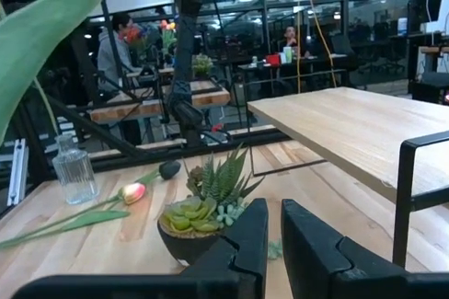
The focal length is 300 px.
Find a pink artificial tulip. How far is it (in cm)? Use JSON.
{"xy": [133, 191], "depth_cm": 54.3}
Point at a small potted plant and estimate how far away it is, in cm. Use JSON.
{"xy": [196, 217], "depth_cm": 33.5}
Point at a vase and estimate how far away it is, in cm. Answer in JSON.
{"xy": [72, 164], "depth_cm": 54.9}
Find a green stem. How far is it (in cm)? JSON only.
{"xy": [115, 198], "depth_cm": 56.6}
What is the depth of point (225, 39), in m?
3.736
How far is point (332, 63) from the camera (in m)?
3.609
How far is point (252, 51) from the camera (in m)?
3.774
